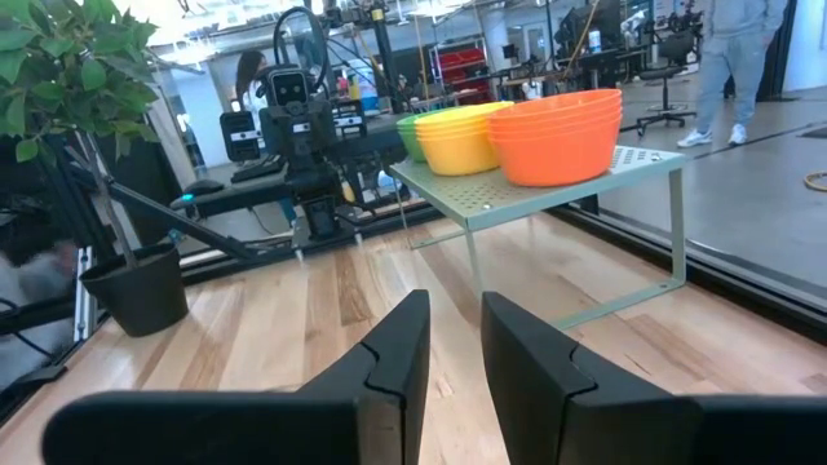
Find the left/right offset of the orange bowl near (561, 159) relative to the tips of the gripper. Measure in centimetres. Right 10.8 centimeters.
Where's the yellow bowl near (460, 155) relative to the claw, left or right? Right.
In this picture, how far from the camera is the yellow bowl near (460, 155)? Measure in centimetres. Approximately 45.6 centimeters.
